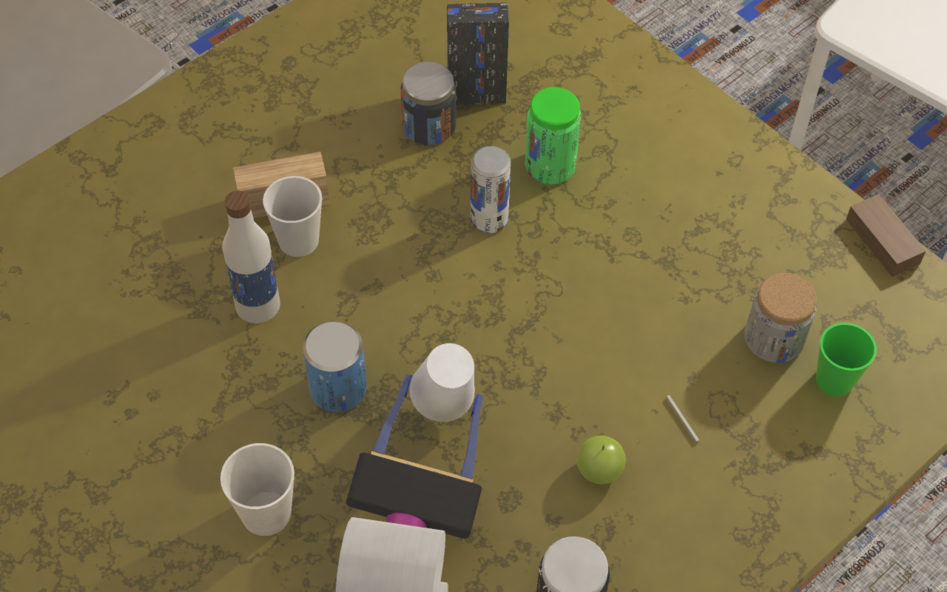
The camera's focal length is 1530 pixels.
<question>how far away is the point at column 222, row 400 from the camera in this shot
Answer in m.</question>
<answer>1.98</answer>
<question>Tell me the distance from the viewpoint to the cup at column 260, row 486. Answer in m.</question>
<answer>1.89</answer>
<question>Which is nearer to the camera, would you say: the point at column 493, row 35 or the point at column 466, row 374?</question>
<answer>point at column 466, row 374</answer>
